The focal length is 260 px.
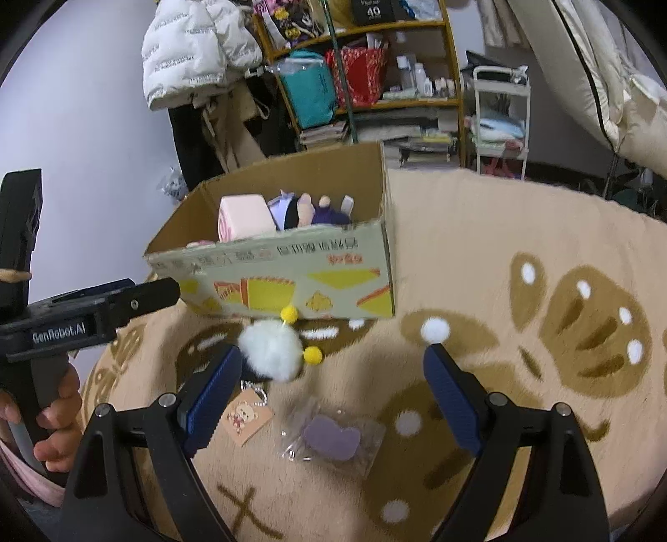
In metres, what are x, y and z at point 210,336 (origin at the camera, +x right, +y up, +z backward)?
(-0.144, -0.070, -0.274)

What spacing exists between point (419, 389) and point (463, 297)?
100 mm

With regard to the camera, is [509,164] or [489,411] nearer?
[489,411]

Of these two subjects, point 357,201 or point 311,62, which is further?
point 311,62

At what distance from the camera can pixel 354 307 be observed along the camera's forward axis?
223 mm

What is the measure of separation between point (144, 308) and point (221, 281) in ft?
0.328

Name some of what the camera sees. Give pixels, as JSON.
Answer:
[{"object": "clear bag", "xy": [331, 436]}]

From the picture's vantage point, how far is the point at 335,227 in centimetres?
15.8

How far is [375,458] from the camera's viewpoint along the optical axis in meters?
0.158

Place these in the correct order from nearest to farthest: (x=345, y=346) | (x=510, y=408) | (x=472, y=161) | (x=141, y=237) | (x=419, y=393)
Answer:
(x=510, y=408) → (x=419, y=393) → (x=345, y=346) → (x=472, y=161) → (x=141, y=237)

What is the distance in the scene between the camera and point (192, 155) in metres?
0.870

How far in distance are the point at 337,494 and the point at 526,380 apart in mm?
179

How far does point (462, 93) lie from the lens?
660 millimetres

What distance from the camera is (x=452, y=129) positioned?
83.7cm

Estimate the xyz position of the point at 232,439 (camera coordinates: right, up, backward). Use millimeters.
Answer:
(-92, -151, -192)

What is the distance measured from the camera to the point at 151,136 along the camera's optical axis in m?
0.862

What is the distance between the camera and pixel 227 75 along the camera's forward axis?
0.664 metres

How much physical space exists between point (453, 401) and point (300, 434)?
0.154 m
